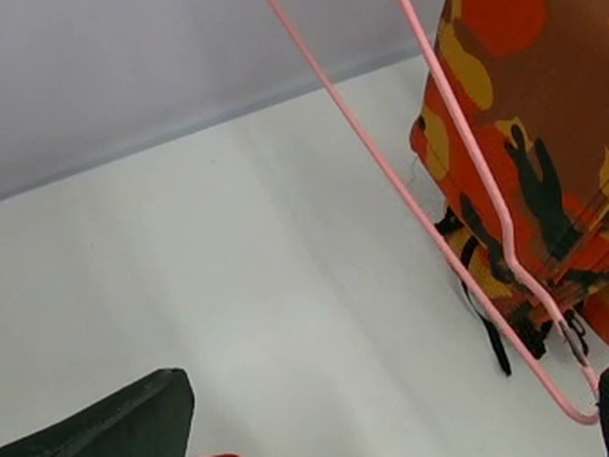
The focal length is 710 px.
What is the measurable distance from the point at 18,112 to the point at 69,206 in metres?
0.10

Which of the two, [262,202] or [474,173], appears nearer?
[474,173]

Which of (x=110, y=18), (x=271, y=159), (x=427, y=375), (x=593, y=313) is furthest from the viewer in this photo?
(x=271, y=159)

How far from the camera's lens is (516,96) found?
458mm

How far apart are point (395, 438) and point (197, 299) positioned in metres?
0.22

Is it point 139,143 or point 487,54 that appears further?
point 139,143

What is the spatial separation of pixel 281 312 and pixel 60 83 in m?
0.29

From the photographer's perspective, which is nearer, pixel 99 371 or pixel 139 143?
pixel 99 371

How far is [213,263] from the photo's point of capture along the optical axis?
0.67 meters

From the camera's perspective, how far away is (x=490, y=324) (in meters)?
0.60

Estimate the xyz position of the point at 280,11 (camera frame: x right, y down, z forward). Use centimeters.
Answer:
(-2.1, -20.3, 69.1)

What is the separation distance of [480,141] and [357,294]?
7.72 inches

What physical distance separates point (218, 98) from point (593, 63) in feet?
1.50

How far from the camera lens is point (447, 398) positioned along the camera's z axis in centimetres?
57.3

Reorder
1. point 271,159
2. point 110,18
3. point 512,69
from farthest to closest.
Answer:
point 271,159, point 110,18, point 512,69

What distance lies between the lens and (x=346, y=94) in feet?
2.57

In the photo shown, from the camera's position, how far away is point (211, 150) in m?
0.75

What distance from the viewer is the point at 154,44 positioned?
0.69m

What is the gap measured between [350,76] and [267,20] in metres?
0.12

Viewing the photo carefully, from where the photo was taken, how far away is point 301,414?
0.58 metres

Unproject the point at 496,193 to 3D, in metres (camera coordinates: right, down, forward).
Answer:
(0.139, -0.025, 0.503)

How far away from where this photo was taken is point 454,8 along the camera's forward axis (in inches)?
19.12

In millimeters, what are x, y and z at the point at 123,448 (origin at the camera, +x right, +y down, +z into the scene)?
(-29, 36, 115)
